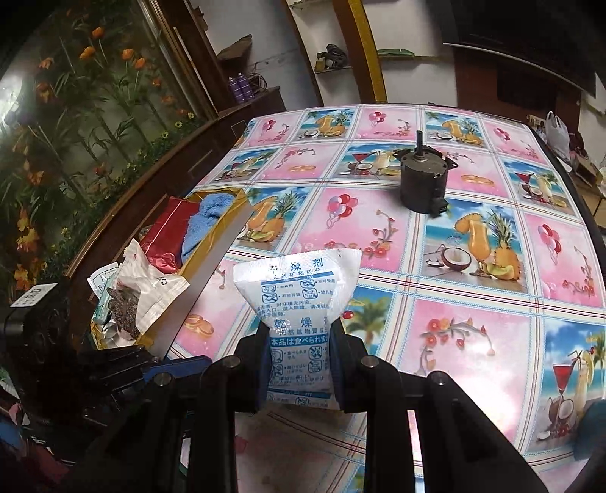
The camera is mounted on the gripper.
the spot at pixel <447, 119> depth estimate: 36 centimeters
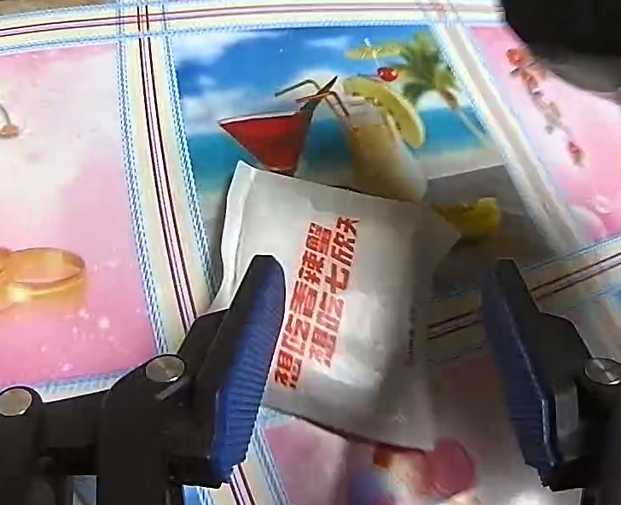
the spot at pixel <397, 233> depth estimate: 18 centimeters
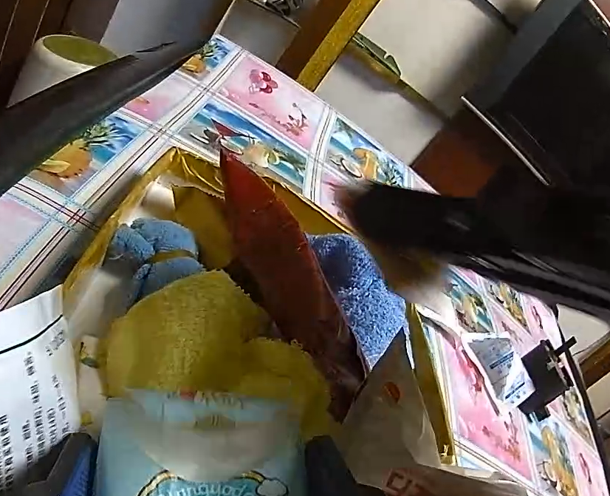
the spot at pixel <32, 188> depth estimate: 22 centimeters
